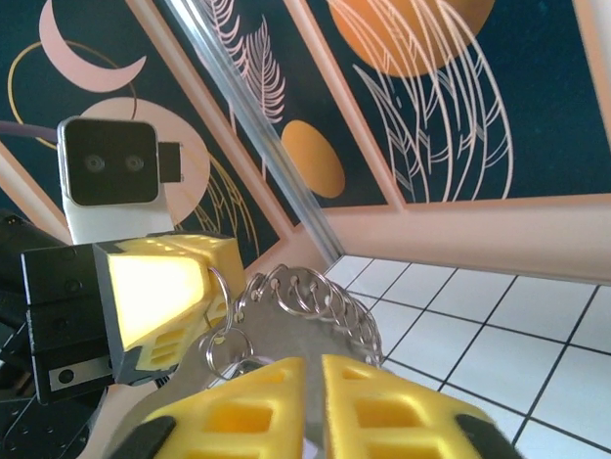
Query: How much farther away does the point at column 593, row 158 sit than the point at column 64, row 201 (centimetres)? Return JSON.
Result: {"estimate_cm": 22.4}
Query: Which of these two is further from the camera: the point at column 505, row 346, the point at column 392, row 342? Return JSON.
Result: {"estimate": "point at column 392, row 342"}
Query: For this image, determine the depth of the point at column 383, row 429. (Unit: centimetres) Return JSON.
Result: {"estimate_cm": 6.0}
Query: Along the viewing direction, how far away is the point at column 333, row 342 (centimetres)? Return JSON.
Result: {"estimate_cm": 13.3}
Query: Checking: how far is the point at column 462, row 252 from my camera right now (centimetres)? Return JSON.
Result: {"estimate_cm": 63.4}
